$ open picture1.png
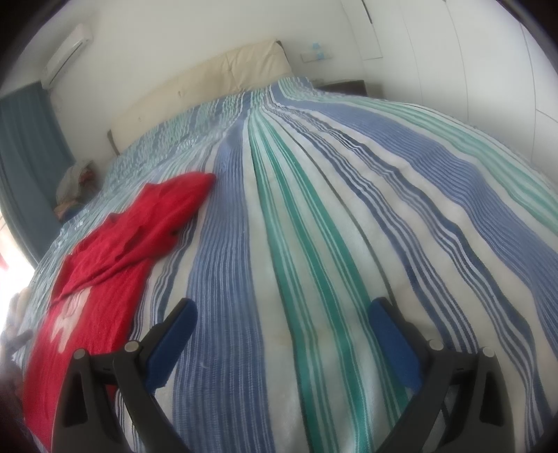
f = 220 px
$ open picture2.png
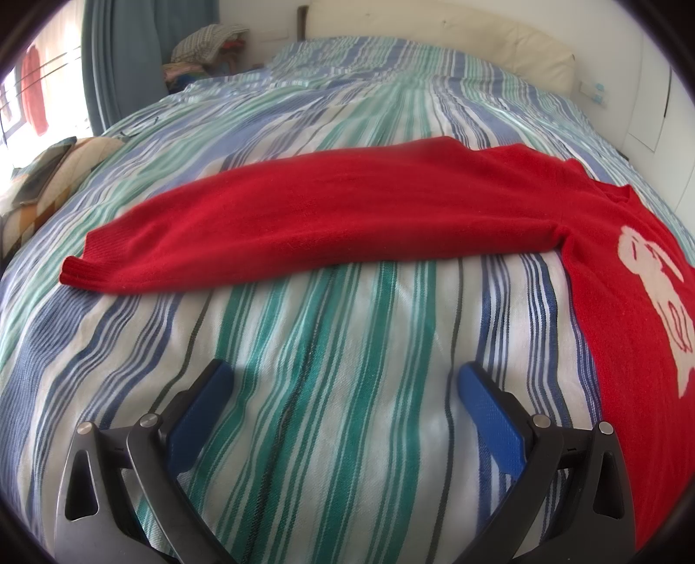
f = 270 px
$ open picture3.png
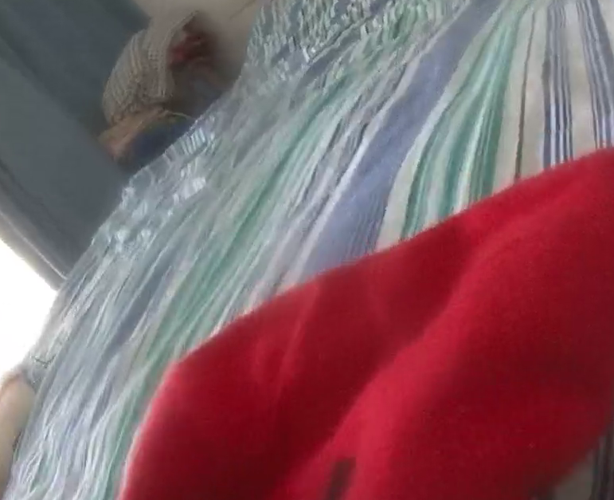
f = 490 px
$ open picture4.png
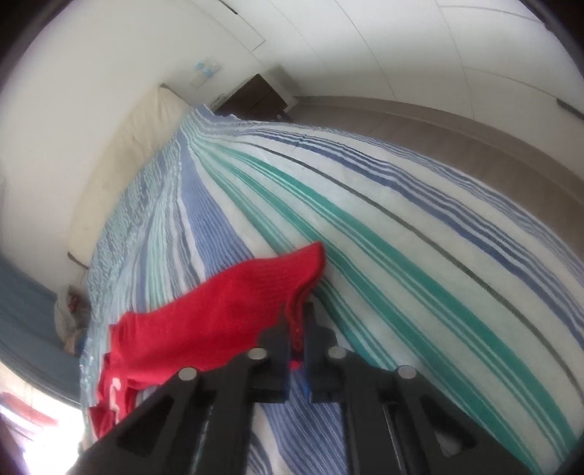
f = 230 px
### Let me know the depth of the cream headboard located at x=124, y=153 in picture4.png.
115.4 cm

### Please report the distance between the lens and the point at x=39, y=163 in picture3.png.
171.7 cm

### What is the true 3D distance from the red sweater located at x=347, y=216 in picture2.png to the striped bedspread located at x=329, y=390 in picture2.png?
8.4 cm

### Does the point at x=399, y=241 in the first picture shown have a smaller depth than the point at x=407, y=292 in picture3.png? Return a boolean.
true

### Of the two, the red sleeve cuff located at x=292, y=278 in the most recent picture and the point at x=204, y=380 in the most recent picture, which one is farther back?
the red sleeve cuff located at x=292, y=278 in the most recent picture

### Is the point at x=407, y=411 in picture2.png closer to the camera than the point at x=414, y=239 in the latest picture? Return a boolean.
true

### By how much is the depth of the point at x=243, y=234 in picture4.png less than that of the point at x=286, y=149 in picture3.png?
32.7 cm

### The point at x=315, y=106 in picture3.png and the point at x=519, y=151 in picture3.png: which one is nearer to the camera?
the point at x=519, y=151 in picture3.png

